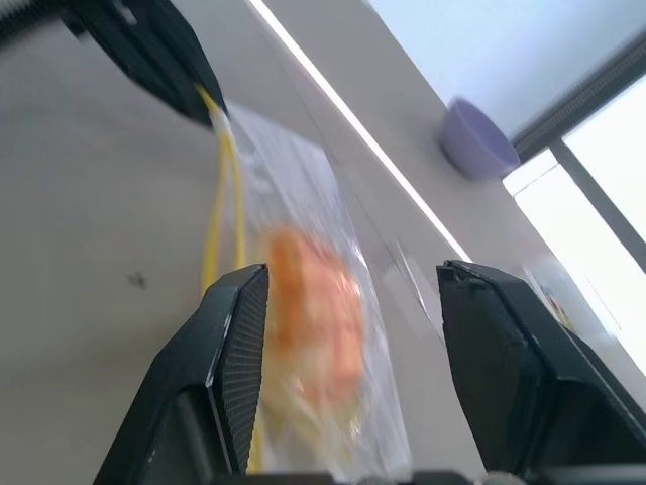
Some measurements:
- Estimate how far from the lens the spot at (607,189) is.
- approx. 76.5 centimeters
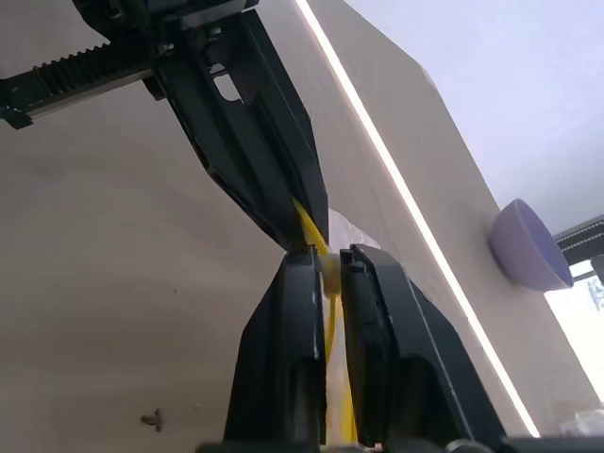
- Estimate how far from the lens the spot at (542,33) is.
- approx. 78.8 centimeters
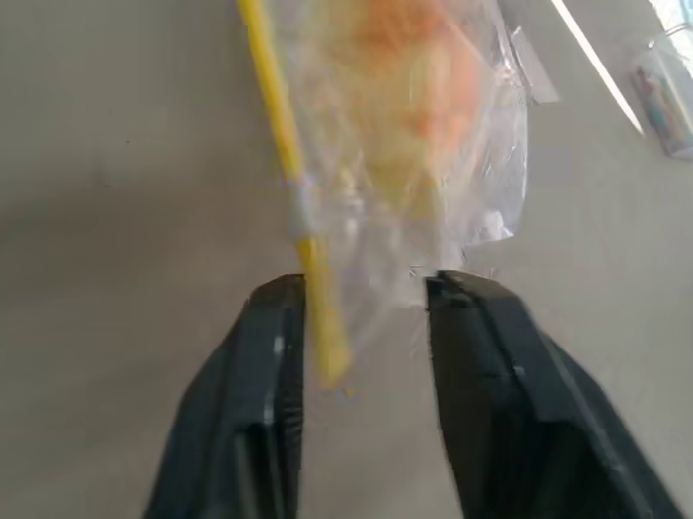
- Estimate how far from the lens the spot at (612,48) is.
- approx. 41.2 centimeters
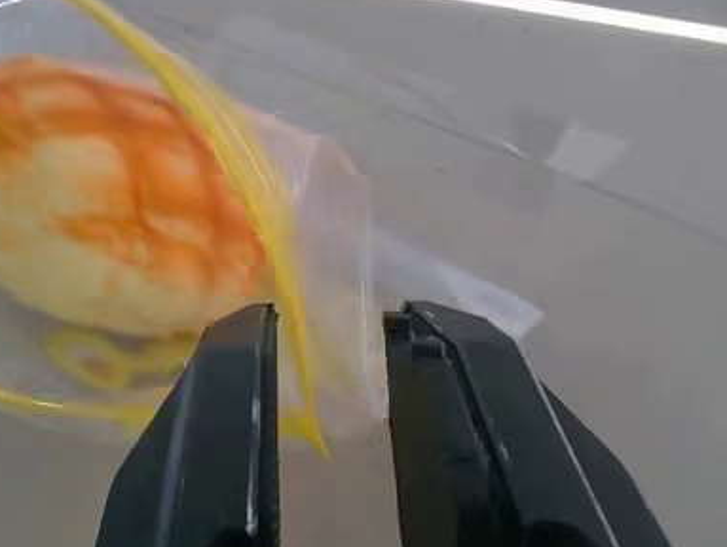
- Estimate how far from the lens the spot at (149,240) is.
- approx. 15.3 centimeters
